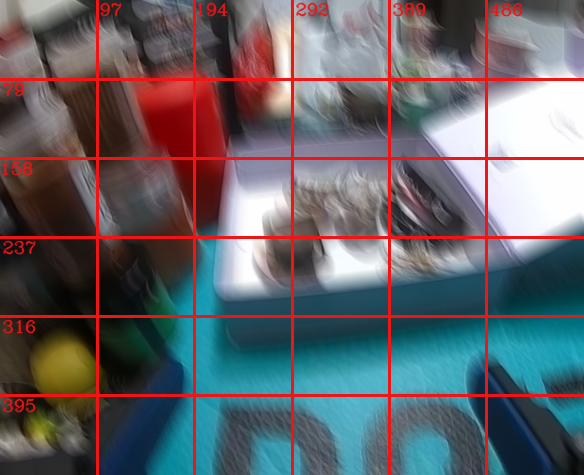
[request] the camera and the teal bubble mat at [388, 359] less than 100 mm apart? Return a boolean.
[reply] false
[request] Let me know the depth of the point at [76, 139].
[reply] 210 mm
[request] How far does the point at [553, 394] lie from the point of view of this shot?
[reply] 217 mm
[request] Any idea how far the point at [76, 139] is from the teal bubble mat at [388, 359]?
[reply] 265 mm
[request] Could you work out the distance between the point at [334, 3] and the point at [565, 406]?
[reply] 1106 mm
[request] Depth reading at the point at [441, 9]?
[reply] 3178 mm
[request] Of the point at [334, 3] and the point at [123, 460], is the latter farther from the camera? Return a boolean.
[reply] false
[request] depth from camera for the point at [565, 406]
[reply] 208 mm
